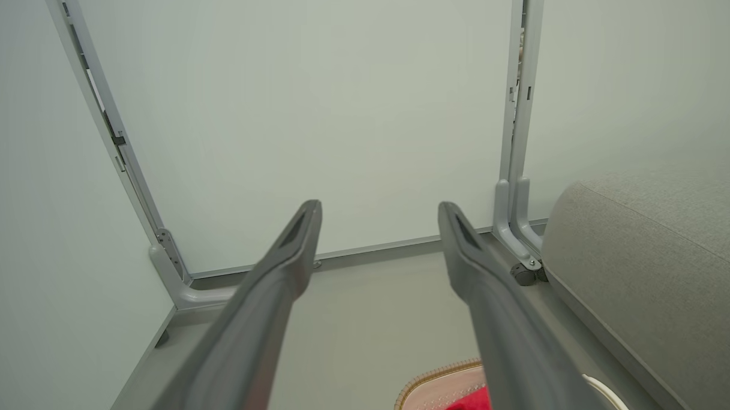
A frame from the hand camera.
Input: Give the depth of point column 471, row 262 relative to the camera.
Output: 3.2 inches
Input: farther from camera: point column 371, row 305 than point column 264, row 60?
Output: yes
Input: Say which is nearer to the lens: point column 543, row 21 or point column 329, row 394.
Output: point column 329, row 394
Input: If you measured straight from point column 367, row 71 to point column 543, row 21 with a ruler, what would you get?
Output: 17.9 inches
